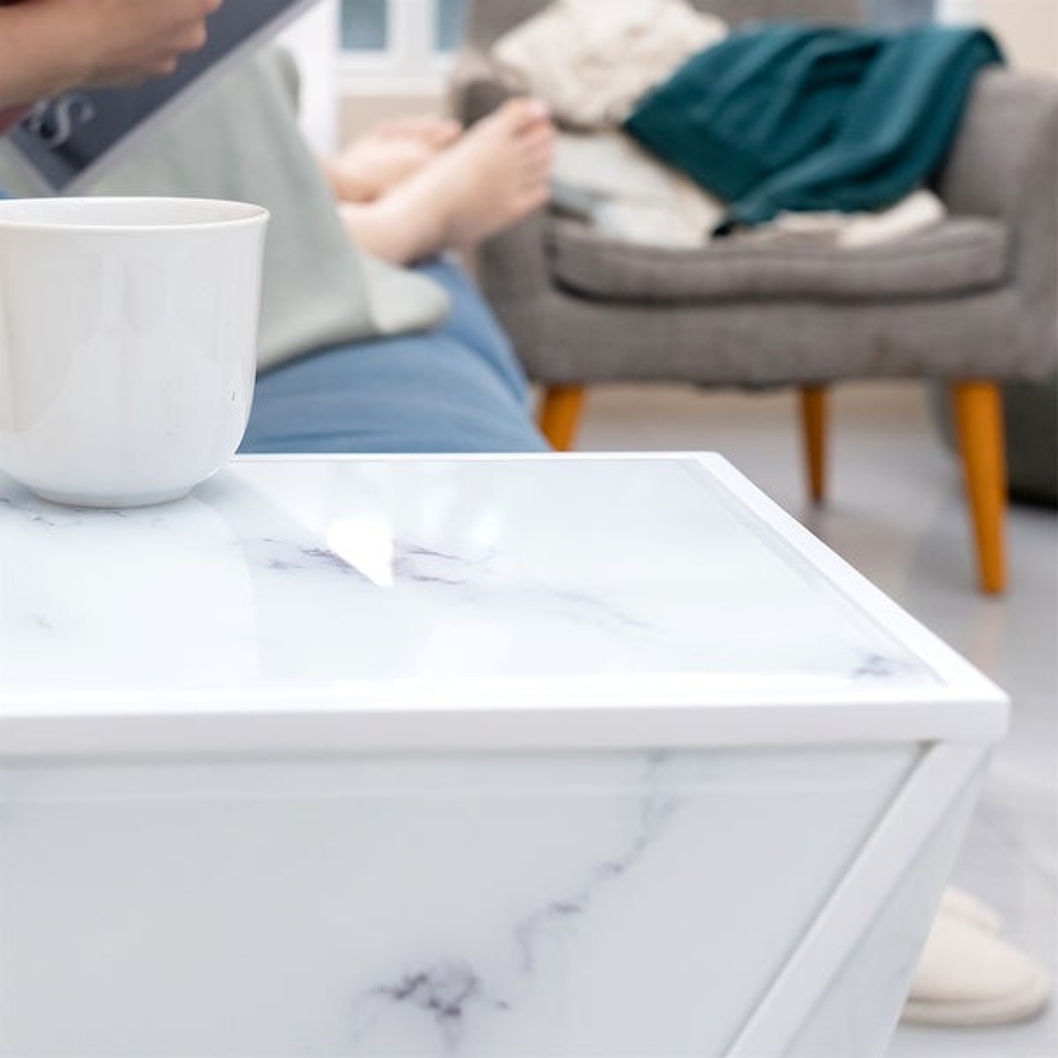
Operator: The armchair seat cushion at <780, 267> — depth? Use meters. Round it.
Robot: 3.52 meters
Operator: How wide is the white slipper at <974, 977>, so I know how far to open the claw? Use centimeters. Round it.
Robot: 8 centimeters
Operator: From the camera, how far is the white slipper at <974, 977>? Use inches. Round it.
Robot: 95 inches
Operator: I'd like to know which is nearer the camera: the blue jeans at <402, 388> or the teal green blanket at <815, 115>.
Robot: The blue jeans
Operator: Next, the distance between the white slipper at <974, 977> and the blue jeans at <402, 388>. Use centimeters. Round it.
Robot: 70 centimeters
